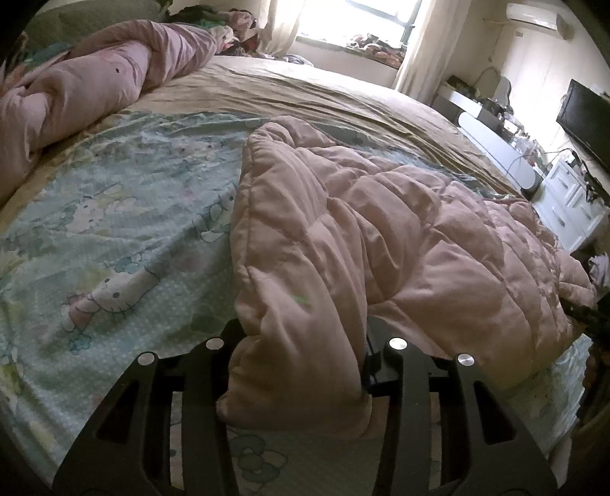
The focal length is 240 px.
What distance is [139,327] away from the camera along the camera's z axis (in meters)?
0.151

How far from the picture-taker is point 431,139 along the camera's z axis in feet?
2.108

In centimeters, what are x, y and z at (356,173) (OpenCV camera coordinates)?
(4.0, -5.4, 17.5)

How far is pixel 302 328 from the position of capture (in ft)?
0.228

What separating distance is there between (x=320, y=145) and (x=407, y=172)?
0.095 m

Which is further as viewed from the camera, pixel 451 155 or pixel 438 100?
pixel 438 100

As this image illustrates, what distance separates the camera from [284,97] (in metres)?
0.615

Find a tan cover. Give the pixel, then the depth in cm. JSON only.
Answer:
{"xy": [305, 95], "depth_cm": 66.6}

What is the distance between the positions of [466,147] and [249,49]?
6.310 feet

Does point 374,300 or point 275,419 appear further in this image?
point 374,300

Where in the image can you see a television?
(587,114)

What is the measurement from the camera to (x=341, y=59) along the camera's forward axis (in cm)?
201.1

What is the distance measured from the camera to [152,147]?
0.331m

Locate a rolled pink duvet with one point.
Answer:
[95,84]

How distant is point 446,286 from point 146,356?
0.487 feet

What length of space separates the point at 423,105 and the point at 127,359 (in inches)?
72.06

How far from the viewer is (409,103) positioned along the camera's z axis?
1.105 metres

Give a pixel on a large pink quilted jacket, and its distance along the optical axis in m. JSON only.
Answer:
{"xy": [400, 236], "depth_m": 0.131}

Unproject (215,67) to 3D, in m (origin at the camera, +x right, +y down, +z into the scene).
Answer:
(-0.439, -0.869, 0.861)

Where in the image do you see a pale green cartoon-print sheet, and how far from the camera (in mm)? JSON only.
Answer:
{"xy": [114, 229], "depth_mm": 211}

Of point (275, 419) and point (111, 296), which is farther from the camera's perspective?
point (111, 296)

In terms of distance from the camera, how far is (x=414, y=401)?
0.158 ft
